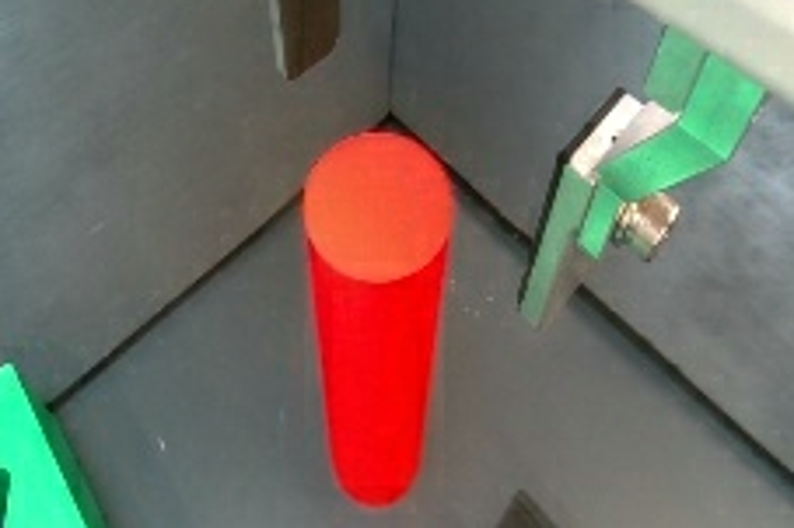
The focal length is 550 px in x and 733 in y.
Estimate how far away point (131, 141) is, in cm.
31.7
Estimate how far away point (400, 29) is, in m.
0.41
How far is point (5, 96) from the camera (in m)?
0.28
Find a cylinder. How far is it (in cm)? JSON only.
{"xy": [376, 208], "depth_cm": 18.0}
